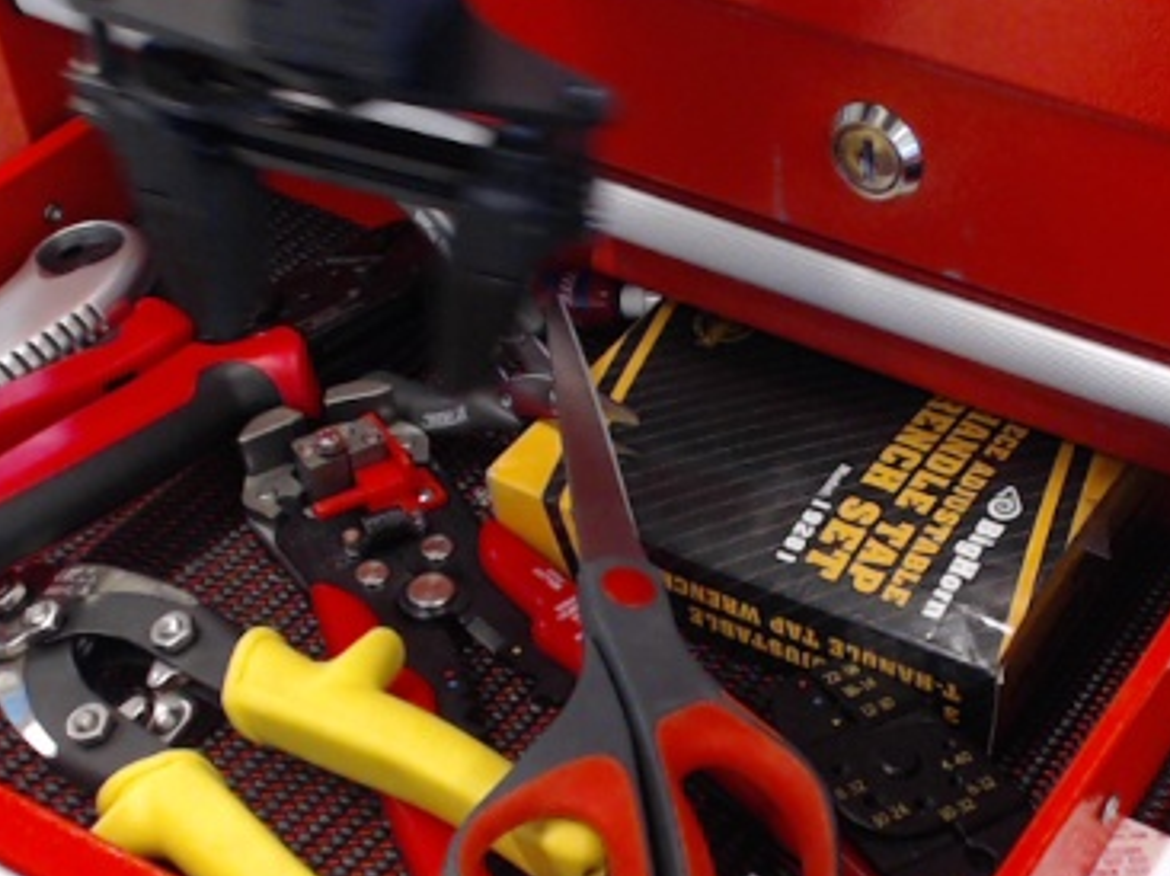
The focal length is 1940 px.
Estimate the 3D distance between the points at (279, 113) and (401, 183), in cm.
2.6
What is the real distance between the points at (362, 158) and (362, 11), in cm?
3.5
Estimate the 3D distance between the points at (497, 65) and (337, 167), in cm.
3.8
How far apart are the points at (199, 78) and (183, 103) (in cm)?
0.9
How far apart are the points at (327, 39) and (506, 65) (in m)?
0.032
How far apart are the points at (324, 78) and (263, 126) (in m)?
0.025
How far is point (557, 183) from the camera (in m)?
0.355
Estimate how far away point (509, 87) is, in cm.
34.2
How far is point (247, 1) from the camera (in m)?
0.330
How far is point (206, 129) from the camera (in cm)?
35.9
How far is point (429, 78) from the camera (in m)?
0.341
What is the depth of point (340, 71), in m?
0.337
